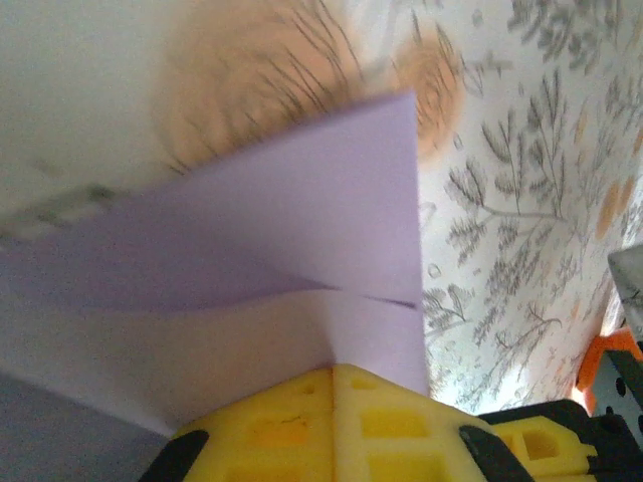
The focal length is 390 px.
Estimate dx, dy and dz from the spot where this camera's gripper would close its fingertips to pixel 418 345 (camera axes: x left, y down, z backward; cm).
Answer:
(-2.7, -0.2, -2.6)

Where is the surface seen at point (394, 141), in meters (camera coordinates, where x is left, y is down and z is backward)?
(-0.015, -0.022, -0.086)

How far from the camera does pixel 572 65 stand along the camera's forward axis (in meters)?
0.146

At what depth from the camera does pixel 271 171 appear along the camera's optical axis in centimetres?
6.6

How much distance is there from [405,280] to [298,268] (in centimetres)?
3.8

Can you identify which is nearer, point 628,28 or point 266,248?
point 266,248

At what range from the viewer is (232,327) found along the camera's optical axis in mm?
69

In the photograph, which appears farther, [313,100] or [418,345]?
[418,345]

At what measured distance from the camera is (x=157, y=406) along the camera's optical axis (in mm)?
64

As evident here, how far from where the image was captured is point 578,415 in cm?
13.1

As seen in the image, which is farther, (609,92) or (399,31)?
(609,92)

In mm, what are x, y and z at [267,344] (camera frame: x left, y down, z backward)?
(11, 20, -76)

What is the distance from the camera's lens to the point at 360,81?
7.6 cm

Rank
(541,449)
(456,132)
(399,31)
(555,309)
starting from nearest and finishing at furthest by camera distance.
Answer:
(399,31) → (456,132) → (541,449) → (555,309)

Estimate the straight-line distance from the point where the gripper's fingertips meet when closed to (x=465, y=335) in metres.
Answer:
0.071

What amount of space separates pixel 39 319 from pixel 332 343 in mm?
57

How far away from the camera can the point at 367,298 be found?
0.306 ft

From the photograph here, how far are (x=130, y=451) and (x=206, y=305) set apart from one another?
2.6 cm

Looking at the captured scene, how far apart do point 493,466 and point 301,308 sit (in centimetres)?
4.2

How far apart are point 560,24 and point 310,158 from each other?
0.378ft

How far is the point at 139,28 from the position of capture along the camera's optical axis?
0.049 metres

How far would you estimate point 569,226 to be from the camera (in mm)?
198

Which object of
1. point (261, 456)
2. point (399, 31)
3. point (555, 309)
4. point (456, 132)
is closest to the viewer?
point (261, 456)

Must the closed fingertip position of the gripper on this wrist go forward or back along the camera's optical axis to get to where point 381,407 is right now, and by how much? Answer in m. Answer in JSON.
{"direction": "back", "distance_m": 0.022}

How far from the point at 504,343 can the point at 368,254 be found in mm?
122

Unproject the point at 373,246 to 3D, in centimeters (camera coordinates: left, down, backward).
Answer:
(-1.1, 0.1, -9.0)

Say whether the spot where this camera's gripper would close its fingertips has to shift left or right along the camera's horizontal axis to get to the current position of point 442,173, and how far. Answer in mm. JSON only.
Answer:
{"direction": "right", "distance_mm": 30}
